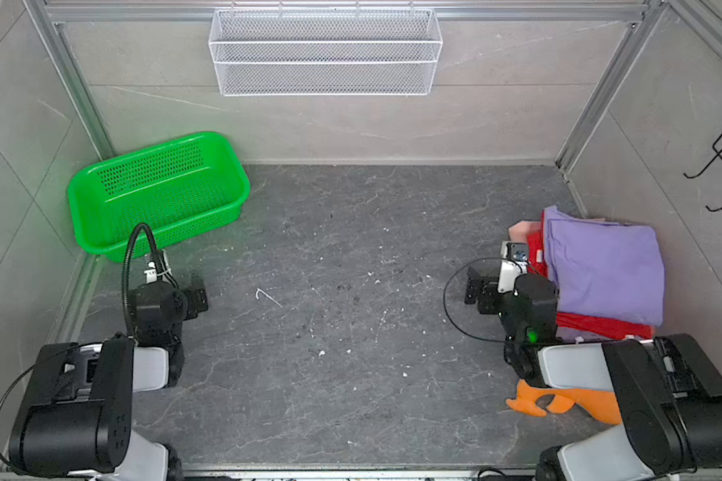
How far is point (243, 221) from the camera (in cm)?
111.8
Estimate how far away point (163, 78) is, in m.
1.07
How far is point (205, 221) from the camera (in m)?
1.03
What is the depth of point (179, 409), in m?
0.85
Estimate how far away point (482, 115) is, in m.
1.14
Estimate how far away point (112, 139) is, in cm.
119.5
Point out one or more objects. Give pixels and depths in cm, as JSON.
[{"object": "white wire mesh shelf", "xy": [400, 63], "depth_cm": 100.5}]
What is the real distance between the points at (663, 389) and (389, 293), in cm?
56.4
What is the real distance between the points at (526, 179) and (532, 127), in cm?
13.2
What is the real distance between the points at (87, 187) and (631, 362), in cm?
107.2
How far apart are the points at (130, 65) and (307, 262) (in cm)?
58.2
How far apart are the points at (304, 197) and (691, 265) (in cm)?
78.9
